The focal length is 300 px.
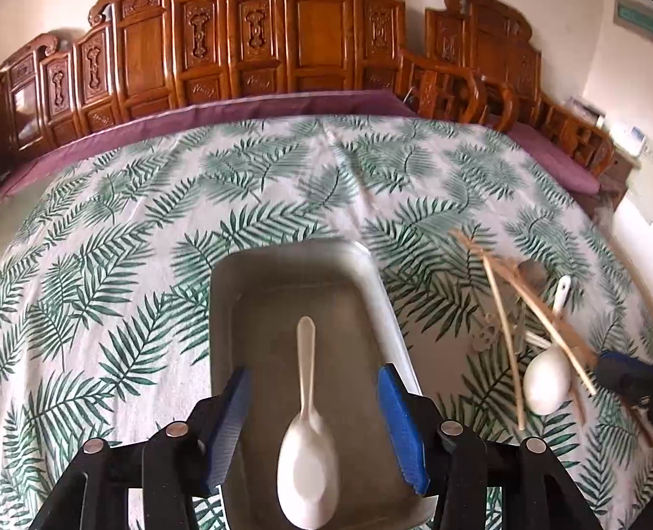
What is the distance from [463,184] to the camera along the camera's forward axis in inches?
16.68

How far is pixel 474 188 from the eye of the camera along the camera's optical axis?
41.9 cm

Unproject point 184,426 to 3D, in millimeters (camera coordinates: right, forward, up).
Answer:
(-42, 71, -47)

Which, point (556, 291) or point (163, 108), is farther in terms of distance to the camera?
point (163, 108)

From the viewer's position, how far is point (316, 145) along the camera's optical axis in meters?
0.466

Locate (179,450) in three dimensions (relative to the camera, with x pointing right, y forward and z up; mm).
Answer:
(-39, 61, -48)

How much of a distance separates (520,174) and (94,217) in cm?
75.1

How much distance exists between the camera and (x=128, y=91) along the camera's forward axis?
2.891 feet

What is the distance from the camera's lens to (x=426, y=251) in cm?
31.4

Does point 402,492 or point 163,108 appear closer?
point 402,492

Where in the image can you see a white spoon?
(307,457)

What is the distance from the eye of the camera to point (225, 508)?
4.16 inches

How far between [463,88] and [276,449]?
3.142 feet

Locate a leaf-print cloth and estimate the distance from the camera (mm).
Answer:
[122, 267], 276 mm

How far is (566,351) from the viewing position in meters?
0.213

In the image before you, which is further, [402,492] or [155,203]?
[155,203]

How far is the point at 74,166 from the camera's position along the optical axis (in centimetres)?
46.5

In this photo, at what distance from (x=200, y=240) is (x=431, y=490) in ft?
1.023

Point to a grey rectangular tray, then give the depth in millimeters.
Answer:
[379,297], 212 millimeters

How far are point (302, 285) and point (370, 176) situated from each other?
0.725 feet
